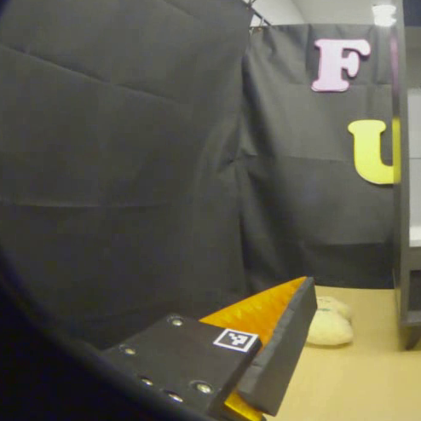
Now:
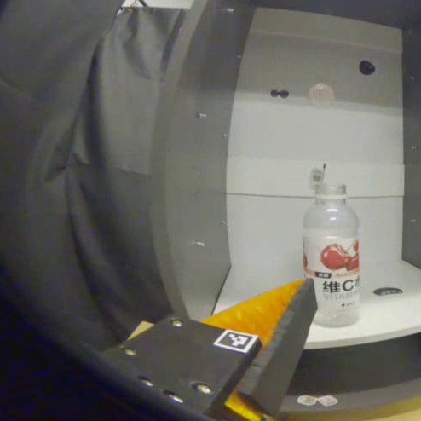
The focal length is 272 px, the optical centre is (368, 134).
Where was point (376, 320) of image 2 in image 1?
out of view
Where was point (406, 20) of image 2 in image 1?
out of view
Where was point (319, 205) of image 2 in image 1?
out of view
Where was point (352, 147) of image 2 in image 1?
out of view
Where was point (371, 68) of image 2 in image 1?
out of view
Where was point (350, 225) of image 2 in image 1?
out of view
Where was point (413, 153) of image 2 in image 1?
out of view
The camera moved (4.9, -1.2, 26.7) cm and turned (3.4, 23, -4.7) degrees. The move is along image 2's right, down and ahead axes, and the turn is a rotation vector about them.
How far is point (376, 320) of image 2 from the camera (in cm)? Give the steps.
Match in image 1: out of view, so can't triangulate
Depth by eye ≈ 27.5 cm
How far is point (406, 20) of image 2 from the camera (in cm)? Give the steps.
Match in image 1: out of view, so can't triangulate
Depth by eye ≈ 58.2 cm
